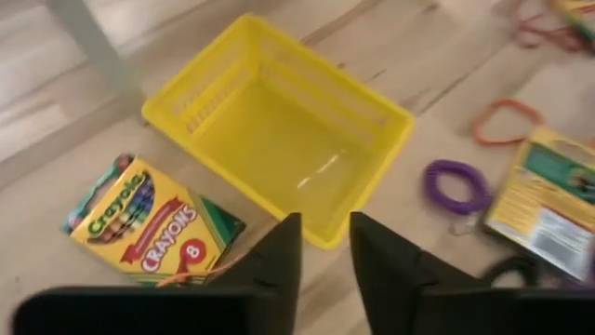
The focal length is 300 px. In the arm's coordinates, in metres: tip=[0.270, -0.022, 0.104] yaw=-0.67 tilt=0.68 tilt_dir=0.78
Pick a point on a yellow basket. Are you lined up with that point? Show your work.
Yellow basket: at (279, 130)
Spot straight below the gripper: (306, 242)
Offset right in the image ≈ -0.016 m
Offset up in the image ≈ 0.099 m
Image right, in the arm's axes = (cos(yaw), sin(yaw)) = (cos(-0.67), sin(-0.67)) = (0.784, -0.621)
Image up, in the arm's axes = (-sin(yaw), cos(yaw)) = (0.621, 0.784)
Move = offset right · image right + offset up · image up = -0.016 · (0.784, -0.621) + 0.099 · (0.621, 0.784) = (0.049, 0.088) m
Goal = tip + move = (0.270, -0.022) + (0.049, 0.088) = (0.319, 0.066) m
Distance to move = √(0.049² + 0.088²) = 0.101 m
Lined up (within 0.02 m)? 0.101 ≥ 0.02, so no
